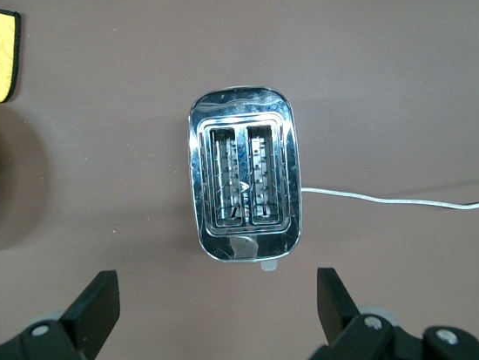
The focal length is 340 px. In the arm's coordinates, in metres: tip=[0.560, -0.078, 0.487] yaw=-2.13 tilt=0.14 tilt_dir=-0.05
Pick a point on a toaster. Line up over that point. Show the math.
Toaster: pixel (246, 175)
Where the gripper would land: (246, 195)
Gap right in the picture ~ 0.000 m
Gap up in the picture ~ 0.028 m
Picture right, in the arm's axes = (cos(yaw), sin(yaw)) = (cos(-2.13), sin(-2.13)) = (-0.531, -0.848)
Picture up, in the arm's axes = (-sin(yaw), cos(yaw)) = (0.848, -0.531)
Move = gap right * picture right + gap up * picture up = 0.000 * (-0.531, -0.848) + 0.028 * (0.848, -0.531) = (0.024, -0.015) m
Goal = tip + move = (0.560, -0.078) + (0.024, -0.015) = (0.584, -0.093) m
Distance to move = sqrt(0.024**2 + (-0.015)**2) = 0.028 m
Lined up before moving (within 0.02 m)? 0.028 >= 0.02, so no
